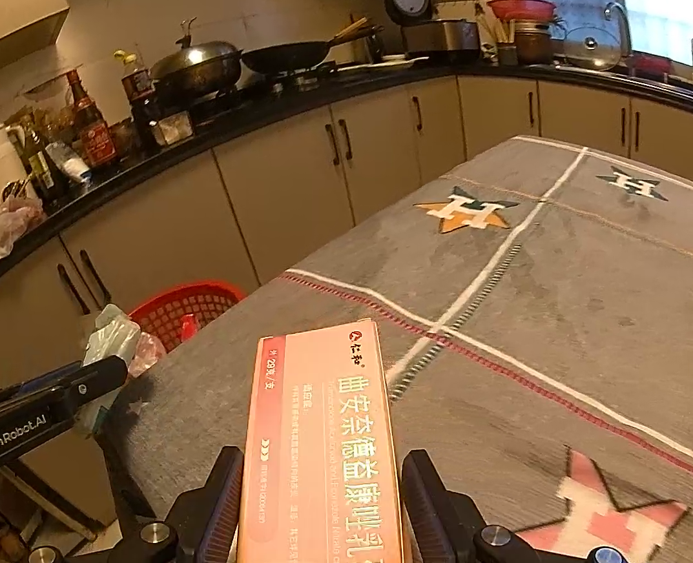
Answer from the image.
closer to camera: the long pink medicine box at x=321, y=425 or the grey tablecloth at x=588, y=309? long pink medicine box
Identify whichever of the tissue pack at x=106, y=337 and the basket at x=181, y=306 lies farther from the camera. basket
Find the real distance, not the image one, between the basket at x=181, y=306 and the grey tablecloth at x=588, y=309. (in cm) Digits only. 46
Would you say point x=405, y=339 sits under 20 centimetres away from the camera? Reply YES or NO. NO.
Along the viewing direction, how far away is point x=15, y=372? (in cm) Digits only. 60
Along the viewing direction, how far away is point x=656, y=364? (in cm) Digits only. 19
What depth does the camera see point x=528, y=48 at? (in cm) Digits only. 139
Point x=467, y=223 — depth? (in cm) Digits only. 35
